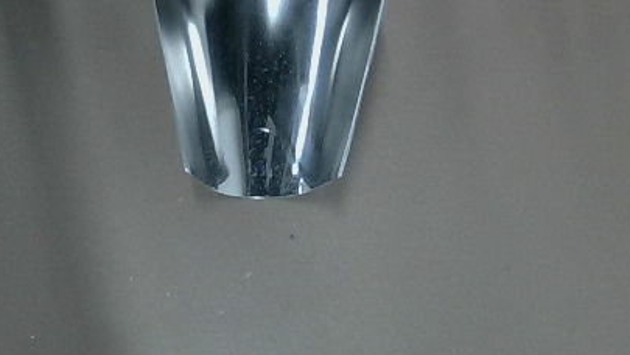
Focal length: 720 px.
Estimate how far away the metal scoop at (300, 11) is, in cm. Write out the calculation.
True size ≈ 9.1 cm
Edge pixels: (157, 11), (380, 11)
Apparent size = 380 − 157 = 223 px
Depth = focal length × true size ÷ apparent size = 720 × 9.1 ÷ 223 = 29.4 cm
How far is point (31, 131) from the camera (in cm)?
33.2
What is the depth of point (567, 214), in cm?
33.8
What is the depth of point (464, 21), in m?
0.331
